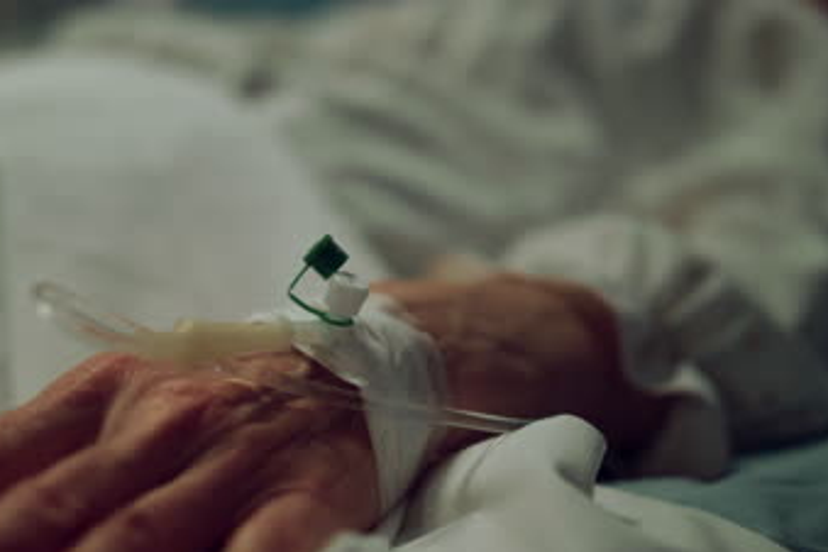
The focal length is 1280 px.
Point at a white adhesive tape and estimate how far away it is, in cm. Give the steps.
Location: (387, 379)
Edge pixels: (365, 306), (409, 487)
Size in pixels = √((409 − 365)² + (487 − 306)²) = 186 px
True size ≈ 5.0 cm
Depth = focal length × true size / size in pixels = 1280 × 5.0 / 186 = 34.4 cm
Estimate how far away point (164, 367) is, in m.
0.339
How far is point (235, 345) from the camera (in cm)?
33.3
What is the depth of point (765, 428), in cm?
47.4
